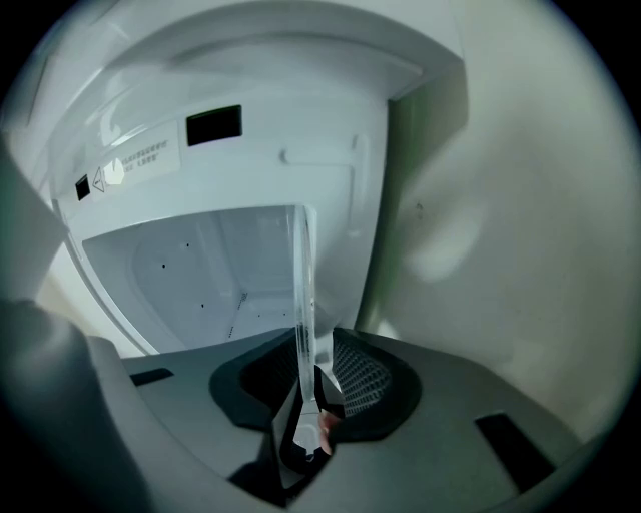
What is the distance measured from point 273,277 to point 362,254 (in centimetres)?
27.5

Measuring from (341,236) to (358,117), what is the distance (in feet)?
0.21

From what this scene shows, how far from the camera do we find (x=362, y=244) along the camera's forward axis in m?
0.09

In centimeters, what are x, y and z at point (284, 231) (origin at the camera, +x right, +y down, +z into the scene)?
(-6.4, -4.4, 26.7)

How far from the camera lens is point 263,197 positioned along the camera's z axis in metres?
0.07

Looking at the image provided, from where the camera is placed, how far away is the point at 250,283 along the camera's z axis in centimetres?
33.3

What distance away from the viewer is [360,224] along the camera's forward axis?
84 millimetres

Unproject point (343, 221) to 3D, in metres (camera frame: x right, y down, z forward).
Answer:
(0.013, -0.019, 0.082)

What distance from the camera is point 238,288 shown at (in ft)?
1.06

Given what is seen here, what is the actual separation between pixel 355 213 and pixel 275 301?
311 millimetres

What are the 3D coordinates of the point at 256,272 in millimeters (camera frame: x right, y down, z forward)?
(-140, 35, 319)

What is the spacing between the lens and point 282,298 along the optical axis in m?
0.34

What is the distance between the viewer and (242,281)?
32.4 cm

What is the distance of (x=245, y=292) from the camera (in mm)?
336

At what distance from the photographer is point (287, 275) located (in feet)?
1.07
